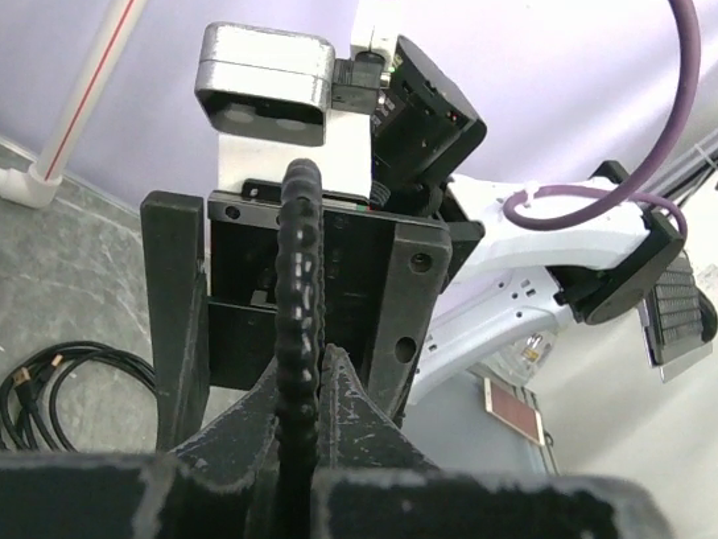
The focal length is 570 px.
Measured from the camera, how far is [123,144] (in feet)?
2.381

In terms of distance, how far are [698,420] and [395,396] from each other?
5.374 feet

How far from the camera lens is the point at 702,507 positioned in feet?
5.903

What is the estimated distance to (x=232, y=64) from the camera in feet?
0.577

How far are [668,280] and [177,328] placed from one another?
79.3 cm

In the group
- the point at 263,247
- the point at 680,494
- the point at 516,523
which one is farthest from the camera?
the point at 680,494

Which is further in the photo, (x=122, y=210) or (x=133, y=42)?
(x=122, y=210)

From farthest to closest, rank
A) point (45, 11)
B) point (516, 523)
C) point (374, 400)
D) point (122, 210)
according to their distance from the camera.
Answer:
1. point (122, 210)
2. point (45, 11)
3. point (374, 400)
4. point (516, 523)

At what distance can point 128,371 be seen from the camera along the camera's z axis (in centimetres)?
56.7

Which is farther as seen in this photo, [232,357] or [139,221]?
[139,221]

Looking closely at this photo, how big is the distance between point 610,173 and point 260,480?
478 millimetres

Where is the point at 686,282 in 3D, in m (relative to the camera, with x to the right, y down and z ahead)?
(0.521, 0.021, 0.918)

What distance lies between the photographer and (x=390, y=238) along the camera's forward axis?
21.0cm

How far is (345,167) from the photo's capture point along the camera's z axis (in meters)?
0.212

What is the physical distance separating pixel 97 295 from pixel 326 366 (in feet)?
1.824

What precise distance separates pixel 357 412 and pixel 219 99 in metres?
0.125

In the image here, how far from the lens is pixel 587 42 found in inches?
26.54

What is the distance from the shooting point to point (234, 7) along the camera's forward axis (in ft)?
2.063

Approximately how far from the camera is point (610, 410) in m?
1.495

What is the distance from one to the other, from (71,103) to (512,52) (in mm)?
484

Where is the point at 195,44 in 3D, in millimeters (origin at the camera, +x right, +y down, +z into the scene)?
(-188, -258, 653)

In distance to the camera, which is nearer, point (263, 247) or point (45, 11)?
point (263, 247)

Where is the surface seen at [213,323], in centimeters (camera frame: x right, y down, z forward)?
(-6.2, 2.3, 23.9)
